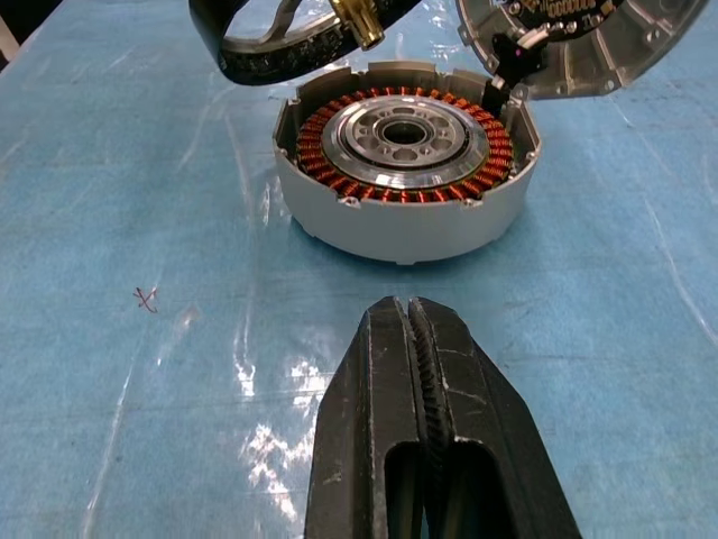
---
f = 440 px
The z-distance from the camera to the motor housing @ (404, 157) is 15.1 cm.
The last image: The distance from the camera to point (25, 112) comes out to 21.4 cm.
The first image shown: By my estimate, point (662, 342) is 13.1 cm from the camera.
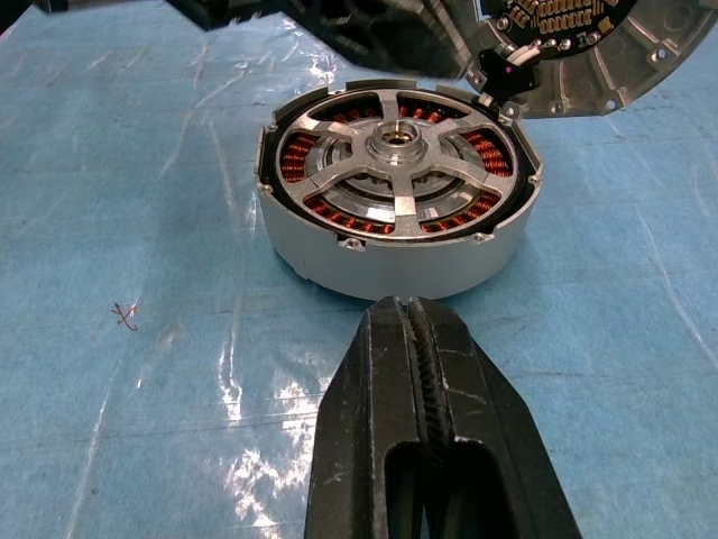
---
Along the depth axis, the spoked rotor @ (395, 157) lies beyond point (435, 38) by 2.5 cm.
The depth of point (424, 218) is 12.8 cm.
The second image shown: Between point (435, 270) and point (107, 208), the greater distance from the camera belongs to point (107, 208).
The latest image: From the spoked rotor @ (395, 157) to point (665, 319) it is 9.8 cm.
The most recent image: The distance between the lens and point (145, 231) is 15.8 cm.
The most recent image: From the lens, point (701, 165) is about 19.1 cm away.
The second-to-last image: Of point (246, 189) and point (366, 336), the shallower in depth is point (366, 336).
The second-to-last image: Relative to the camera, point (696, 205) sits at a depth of 16.9 cm.
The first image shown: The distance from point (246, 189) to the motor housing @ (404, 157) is 6.5 cm.
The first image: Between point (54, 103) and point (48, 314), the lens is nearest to point (48, 314).
